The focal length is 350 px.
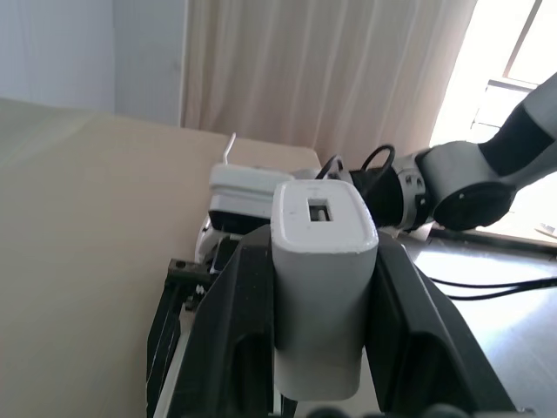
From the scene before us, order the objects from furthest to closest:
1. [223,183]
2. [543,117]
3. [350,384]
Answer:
1. [543,117]
2. [223,183]
3. [350,384]

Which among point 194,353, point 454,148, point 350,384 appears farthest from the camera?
point 454,148

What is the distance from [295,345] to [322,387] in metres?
0.02

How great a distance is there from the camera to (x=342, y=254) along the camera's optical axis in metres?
0.07

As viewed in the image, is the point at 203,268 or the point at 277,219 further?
the point at 203,268

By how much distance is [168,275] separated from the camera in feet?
0.66

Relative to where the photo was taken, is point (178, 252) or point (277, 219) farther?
point (178, 252)

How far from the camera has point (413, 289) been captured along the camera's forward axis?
65mm

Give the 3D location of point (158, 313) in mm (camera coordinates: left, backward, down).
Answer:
(68, -197, 59)

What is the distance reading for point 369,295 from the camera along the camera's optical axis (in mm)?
72

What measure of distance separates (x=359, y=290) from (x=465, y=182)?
0.827ft

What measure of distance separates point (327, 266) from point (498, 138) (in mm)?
291

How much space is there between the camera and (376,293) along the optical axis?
7.1 cm

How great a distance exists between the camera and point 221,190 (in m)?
0.17

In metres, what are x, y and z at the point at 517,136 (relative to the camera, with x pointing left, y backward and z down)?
(-0.193, -0.268, -0.060)

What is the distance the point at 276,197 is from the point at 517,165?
0.27 meters

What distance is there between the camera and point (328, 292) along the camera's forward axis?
6.8 centimetres

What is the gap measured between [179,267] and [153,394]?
6.9cm

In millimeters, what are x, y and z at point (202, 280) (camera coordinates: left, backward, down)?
(43, -200, 41)

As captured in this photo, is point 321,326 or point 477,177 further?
point 477,177

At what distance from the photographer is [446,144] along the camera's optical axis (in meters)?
0.30

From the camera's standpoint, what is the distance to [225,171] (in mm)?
175

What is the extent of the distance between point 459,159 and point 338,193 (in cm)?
25.3
